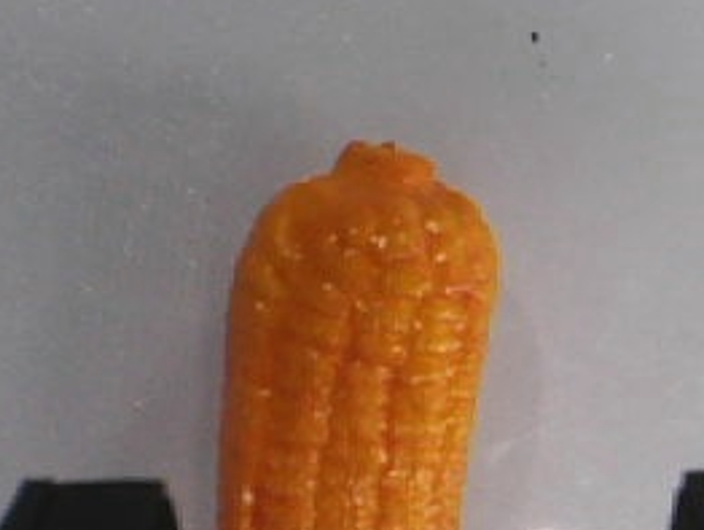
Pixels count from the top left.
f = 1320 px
The estimated depth of the spot at (485,117) from the camera is 25.3 centimetres.
The segment joining the spot at (296,353) and the spot at (49,313) has a length of 6.8 centimetres.
Relative to the camera, the spot at (49,313) sits at a depth of 25.9 centimetres.
The actual distance between the spot at (63,305) and the spot at (49,221) is close to 1.6 centimetres.
Looking through the camera, the spot at (63,305) is about 25.9 centimetres away.
As the crow flies, the spot at (407,133) to the spot at (686,168) is 5.4 centimetres.
In terms of distance to the camera, between the spot at (296,353) and the spot at (407,133) the larger belongs to the spot at (407,133).
